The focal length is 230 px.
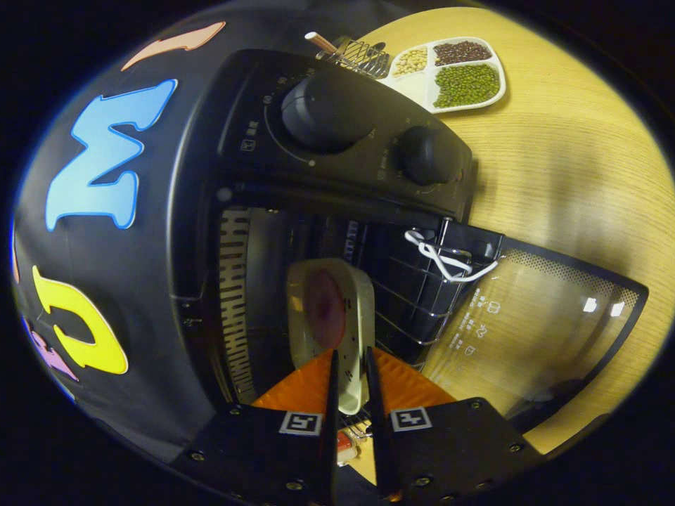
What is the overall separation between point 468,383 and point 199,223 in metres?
0.201

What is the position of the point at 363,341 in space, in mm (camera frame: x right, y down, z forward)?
(16, 63, 131)

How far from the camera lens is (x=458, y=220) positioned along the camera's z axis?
0.147 metres

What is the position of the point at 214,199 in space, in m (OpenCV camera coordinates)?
(-0.045, -0.022, 0.071)

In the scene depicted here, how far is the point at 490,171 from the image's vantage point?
0.441ft

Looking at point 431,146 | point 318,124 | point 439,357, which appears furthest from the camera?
point 439,357

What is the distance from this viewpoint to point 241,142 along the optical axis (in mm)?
66

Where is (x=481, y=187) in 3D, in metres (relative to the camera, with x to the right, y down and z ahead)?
(0.112, -0.059, 0.143)

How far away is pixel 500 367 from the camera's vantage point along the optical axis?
0.343 ft

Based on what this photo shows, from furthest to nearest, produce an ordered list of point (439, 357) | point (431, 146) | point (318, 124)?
1. point (439, 357)
2. point (431, 146)
3. point (318, 124)

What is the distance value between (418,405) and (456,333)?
0.096 meters

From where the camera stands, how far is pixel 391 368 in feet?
0.345

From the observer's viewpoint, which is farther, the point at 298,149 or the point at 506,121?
the point at 506,121

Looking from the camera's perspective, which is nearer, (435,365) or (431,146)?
(431,146)

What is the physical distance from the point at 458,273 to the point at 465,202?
0.079 meters

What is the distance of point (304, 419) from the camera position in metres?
0.058

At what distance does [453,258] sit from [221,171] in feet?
0.394

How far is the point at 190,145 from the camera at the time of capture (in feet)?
0.190

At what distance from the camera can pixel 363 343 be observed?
0.130 m

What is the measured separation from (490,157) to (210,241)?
194 millimetres

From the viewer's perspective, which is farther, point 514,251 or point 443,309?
point 443,309

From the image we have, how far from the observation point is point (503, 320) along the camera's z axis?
0.367 feet

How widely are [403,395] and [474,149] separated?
0.657 feet
